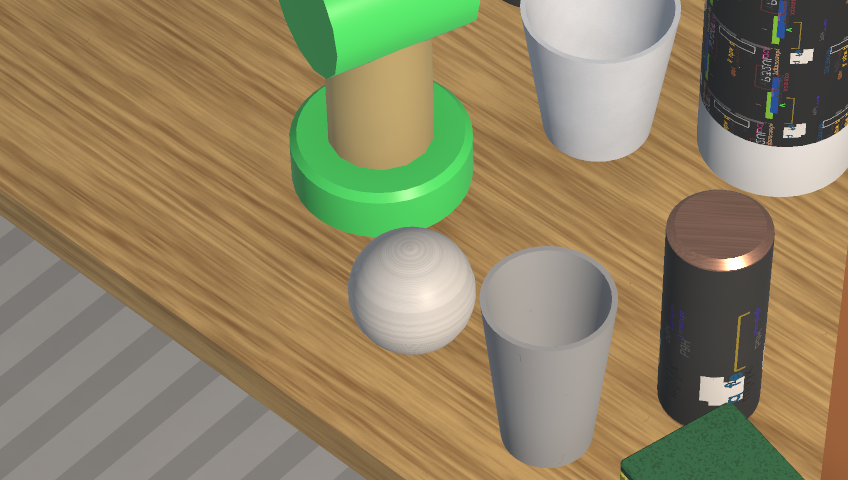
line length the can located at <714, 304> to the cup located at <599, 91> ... 0.19 m.
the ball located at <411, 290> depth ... 1.71 m.
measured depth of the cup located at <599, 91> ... 1.79 m.
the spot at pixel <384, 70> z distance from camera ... 1.74 m.
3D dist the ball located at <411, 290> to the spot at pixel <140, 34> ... 0.30 m.
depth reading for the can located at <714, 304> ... 1.64 m.
